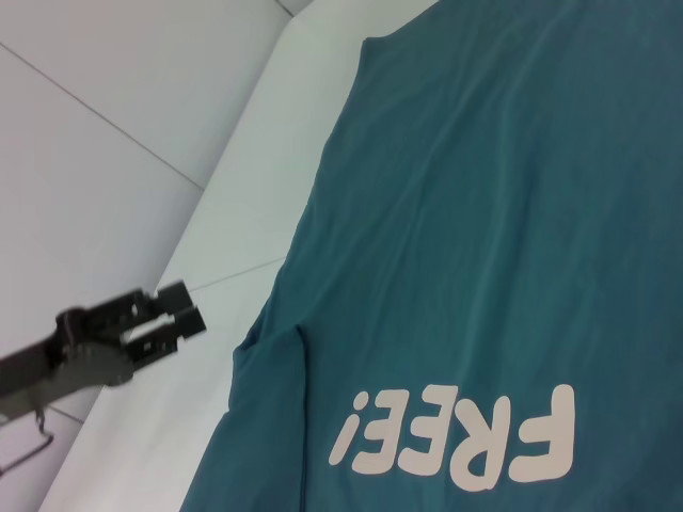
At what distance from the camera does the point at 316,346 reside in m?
0.502

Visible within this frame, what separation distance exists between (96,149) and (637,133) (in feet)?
2.453

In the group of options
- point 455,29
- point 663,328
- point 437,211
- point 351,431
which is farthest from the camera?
point 455,29

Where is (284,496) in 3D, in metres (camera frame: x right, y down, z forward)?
(-0.042, 0.157, 0.430)

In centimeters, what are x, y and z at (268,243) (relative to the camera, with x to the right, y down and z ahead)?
(-8.6, -1.6, 69.6)

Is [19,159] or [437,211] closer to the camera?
[437,211]

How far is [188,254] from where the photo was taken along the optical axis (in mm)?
884

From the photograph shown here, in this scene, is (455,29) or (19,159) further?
(19,159)

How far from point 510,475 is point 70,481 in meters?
0.605

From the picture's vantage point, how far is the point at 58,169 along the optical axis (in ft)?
2.865

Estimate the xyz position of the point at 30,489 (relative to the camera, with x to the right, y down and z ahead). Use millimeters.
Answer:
(-389, 282, 799)

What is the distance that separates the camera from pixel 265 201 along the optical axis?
776 mm

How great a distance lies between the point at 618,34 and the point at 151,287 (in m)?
0.699

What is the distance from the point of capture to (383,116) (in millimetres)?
645

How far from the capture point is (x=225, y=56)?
1073 millimetres

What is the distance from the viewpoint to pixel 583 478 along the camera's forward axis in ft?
0.938

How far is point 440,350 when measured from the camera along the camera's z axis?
398 mm

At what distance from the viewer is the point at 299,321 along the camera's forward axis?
540 millimetres

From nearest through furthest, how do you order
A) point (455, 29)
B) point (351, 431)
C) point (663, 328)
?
point (663, 328) → point (351, 431) → point (455, 29)

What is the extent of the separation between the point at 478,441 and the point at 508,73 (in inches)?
12.06

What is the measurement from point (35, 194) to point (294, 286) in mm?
461

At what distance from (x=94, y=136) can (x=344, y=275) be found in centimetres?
55.1

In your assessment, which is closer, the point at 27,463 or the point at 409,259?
the point at 409,259
